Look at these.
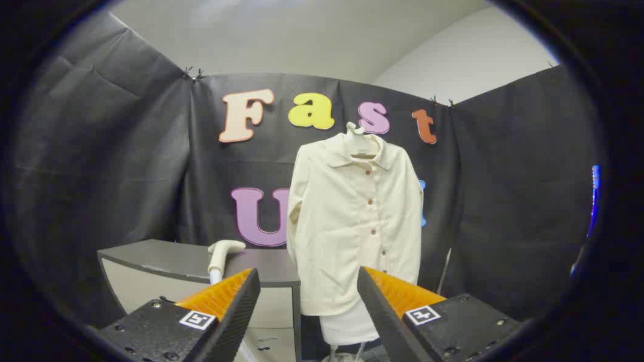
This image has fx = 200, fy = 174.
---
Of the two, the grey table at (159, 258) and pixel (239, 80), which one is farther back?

Pixel (239, 80).

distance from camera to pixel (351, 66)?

197.4 centimetres.

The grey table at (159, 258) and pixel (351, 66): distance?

253.0 centimetres.

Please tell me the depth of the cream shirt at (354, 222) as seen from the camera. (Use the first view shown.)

54.4 centimetres.

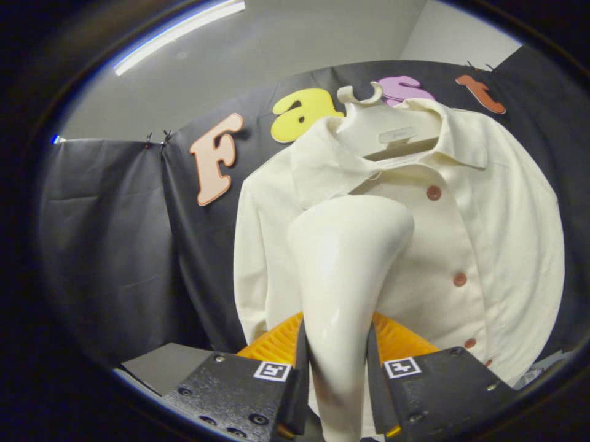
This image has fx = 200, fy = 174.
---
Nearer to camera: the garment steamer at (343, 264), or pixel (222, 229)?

The garment steamer at (343, 264).

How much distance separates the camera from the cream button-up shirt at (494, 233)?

12.5 centimetres.

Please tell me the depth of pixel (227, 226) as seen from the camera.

60.0 centimetres.

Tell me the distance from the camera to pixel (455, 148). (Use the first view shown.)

109.4 centimetres.

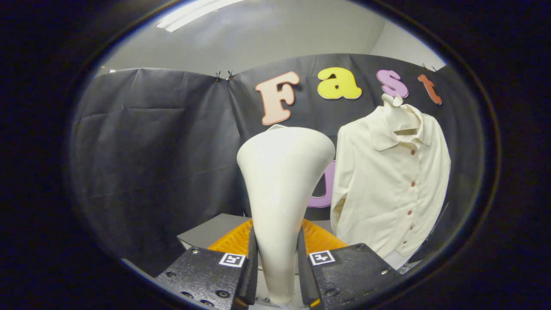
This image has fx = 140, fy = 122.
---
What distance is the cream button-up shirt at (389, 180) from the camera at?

27.4 centimetres.

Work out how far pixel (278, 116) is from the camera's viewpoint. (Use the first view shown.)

89.8 centimetres.

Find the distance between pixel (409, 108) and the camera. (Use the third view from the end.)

109.9 centimetres.

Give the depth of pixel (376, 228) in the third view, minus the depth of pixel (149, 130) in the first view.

-28.1 centimetres.

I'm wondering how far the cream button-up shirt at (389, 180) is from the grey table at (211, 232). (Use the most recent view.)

61.0 centimetres.

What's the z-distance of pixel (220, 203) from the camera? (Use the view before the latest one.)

61.2 centimetres.

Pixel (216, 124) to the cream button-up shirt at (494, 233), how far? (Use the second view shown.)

86.6 centimetres.

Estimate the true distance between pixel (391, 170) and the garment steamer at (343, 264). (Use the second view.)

10.9 centimetres.

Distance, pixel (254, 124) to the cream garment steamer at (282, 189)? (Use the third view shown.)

69.5 centimetres.

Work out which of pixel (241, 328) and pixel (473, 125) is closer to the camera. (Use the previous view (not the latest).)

Pixel (473, 125).

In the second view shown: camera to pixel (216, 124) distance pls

65.9 centimetres.

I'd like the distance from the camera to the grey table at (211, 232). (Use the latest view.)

42.1 centimetres.

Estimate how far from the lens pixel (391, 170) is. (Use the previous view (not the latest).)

15.7 centimetres.

